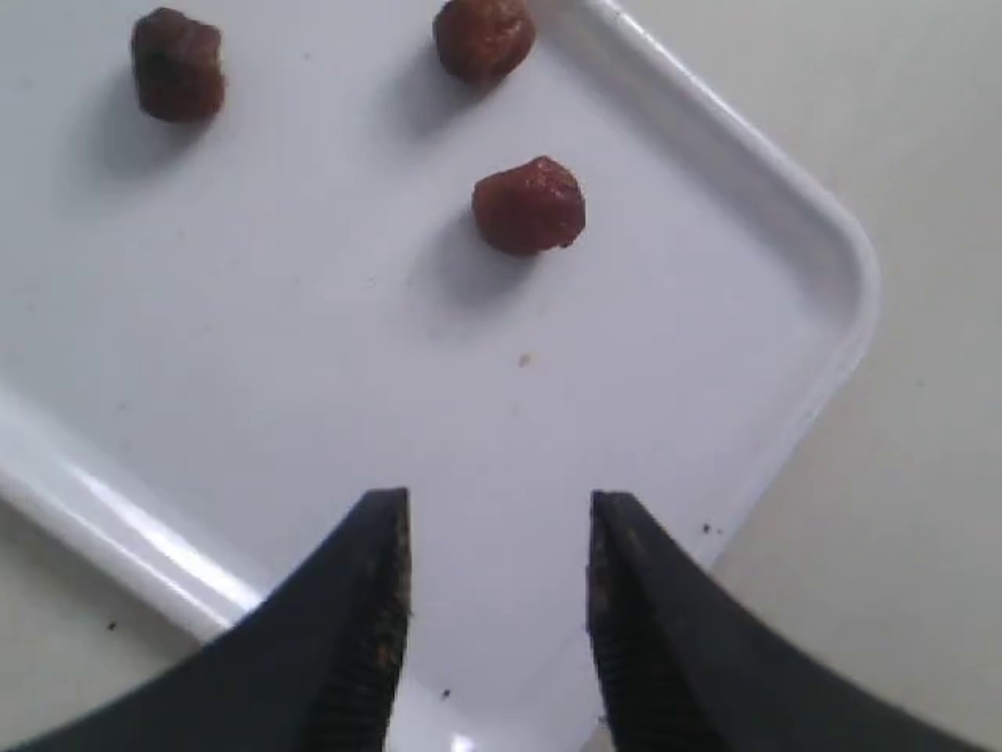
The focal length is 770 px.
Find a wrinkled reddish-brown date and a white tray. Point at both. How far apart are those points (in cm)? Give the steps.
Wrinkled reddish-brown date: at (529, 204), depth ≈ 18.9 cm
White tray: at (262, 325), depth ≈ 19.7 cm
Difference in the image plane ≈ 7.4 cm
Depth difference = 19.7 − 18.9 = 0.8 cm
Straight-line distance = √(difference in the image plane² + depth difference²) = √(7.4² + 0.8²) = 7.4 cm
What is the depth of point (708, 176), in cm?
22.0
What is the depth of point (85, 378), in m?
0.190
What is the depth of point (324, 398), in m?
0.200
